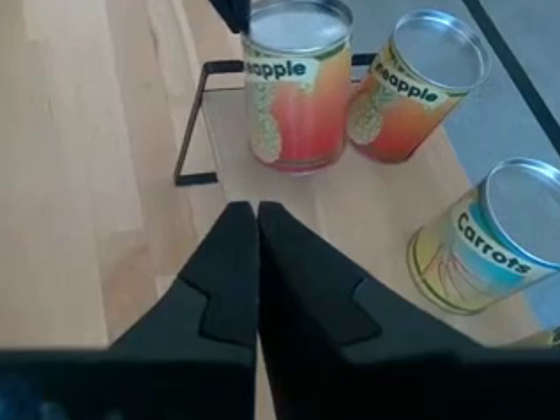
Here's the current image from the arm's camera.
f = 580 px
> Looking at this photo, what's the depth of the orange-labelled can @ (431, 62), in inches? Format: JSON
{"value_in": 14.9}
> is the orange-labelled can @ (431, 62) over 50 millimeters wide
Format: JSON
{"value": true}
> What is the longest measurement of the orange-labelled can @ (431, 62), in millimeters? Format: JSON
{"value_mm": 113}
